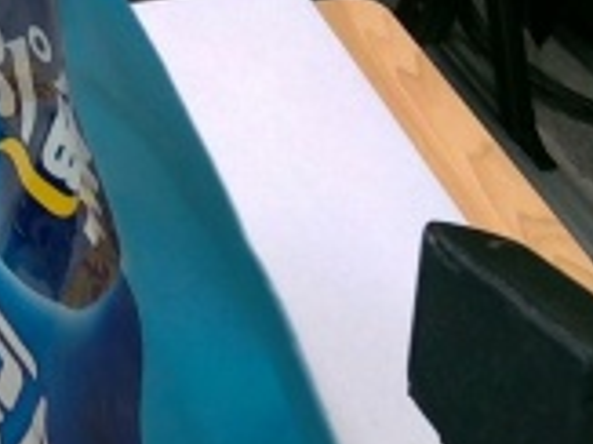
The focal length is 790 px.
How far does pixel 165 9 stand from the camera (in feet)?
1.536

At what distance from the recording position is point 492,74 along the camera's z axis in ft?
5.070

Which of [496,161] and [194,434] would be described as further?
[496,161]

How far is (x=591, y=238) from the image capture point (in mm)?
1371

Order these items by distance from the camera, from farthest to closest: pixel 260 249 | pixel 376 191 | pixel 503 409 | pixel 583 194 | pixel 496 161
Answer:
pixel 583 194 → pixel 496 161 → pixel 376 191 → pixel 260 249 → pixel 503 409

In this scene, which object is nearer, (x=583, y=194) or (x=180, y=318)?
(x=180, y=318)

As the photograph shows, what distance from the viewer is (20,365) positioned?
0.481 feet

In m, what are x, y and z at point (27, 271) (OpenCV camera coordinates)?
(-0.048, 0.009, 0.137)

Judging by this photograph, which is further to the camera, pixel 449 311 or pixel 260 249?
pixel 260 249

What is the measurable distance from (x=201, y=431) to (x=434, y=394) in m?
0.028

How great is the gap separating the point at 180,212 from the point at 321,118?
1.148 ft

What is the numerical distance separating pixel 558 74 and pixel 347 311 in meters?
1.374

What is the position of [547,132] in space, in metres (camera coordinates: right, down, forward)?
(0.426, -0.157, 1.511)

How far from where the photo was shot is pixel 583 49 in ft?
5.408

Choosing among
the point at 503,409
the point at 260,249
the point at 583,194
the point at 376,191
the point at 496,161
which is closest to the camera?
the point at 503,409

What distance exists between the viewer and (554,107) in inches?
61.17

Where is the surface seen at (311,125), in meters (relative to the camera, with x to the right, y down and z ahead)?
(0.006, -0.052, 0.434)

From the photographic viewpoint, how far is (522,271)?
0.091 metres

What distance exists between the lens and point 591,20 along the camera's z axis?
1.605 m

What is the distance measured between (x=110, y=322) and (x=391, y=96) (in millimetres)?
397

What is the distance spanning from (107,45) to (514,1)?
143.2 cm

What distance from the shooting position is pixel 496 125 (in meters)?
1.484

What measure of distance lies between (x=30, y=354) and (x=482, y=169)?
0.362 metres
